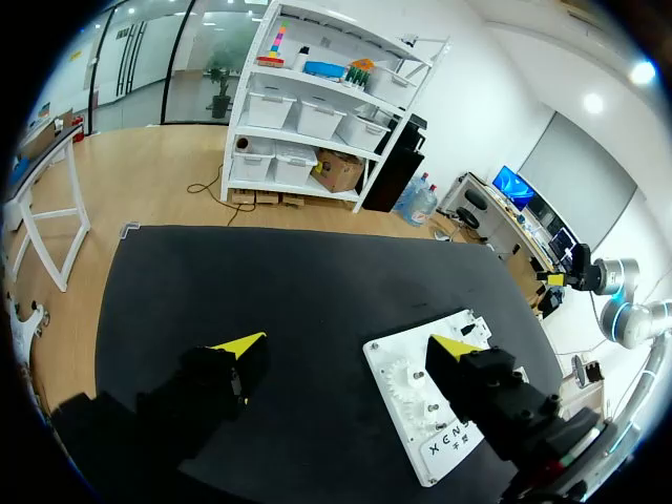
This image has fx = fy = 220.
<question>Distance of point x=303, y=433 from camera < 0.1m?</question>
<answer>no</answer>
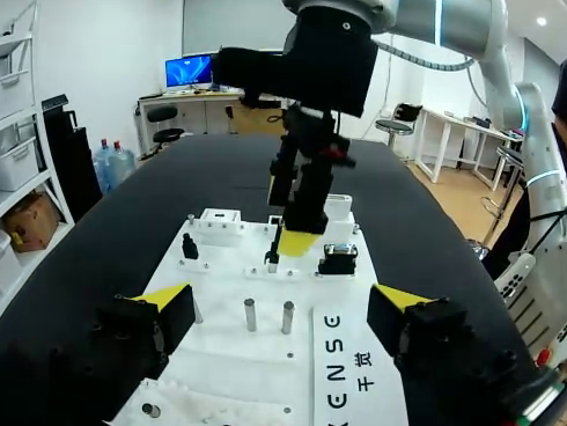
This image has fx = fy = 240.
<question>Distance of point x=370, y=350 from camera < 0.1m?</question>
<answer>no</answer>
